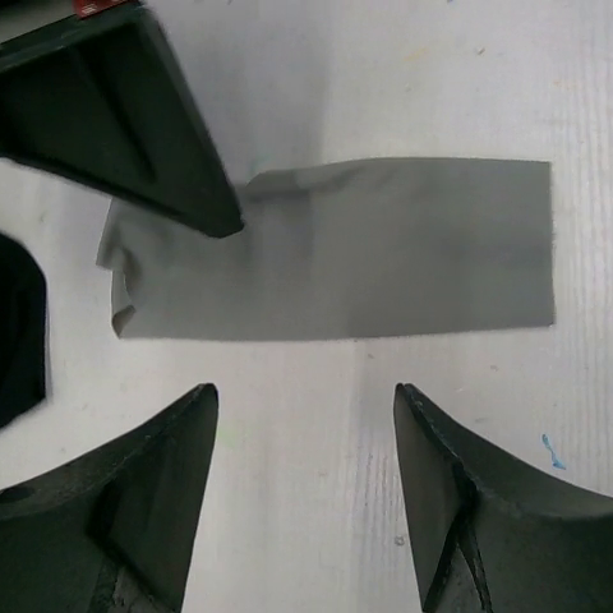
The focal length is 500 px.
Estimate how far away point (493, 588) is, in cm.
6.5
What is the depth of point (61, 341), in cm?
29.5
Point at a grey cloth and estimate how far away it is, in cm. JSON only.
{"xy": [368, 248], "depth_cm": 24.1}
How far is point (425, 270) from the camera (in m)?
0.23
